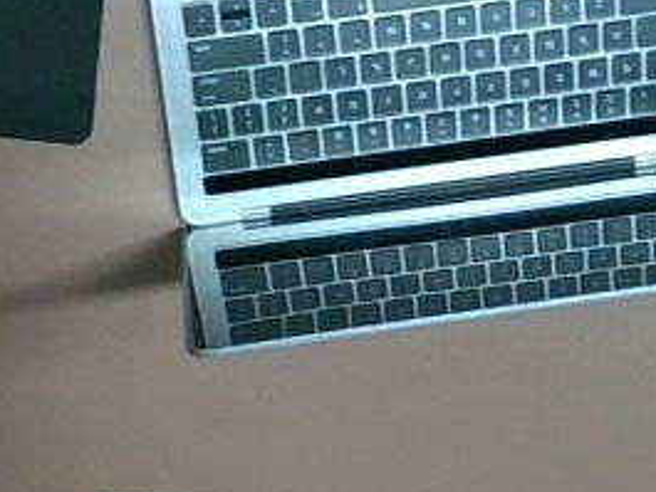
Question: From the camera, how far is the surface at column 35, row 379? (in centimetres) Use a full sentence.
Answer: From where the picture was taken, the surface at column 35, row 379 is about 53.7 cm away.

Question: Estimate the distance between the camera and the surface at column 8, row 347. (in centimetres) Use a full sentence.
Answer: From where the picture was taken, the surface at column 8, row 347 is about 52.9 cm away.

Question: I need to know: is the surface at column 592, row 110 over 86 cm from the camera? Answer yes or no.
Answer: no

